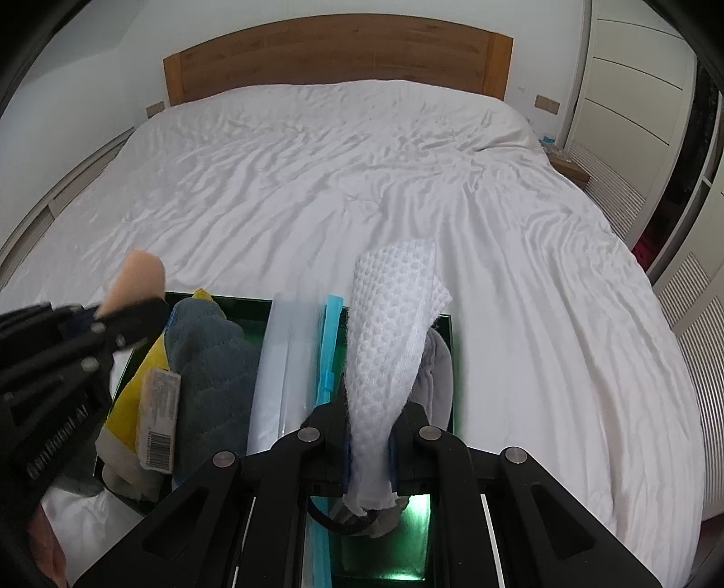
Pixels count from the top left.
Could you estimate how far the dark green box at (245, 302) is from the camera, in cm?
20.9 cm.
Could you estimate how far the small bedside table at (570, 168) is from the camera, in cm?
88.4 cm.
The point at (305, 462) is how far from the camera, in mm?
69 mm.
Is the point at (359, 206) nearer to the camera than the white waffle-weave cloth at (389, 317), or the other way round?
The white waffle-weave cloth at (389, 317).
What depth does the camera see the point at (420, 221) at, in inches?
11.5 in.
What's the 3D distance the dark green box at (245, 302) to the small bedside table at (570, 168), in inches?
52.3 in.
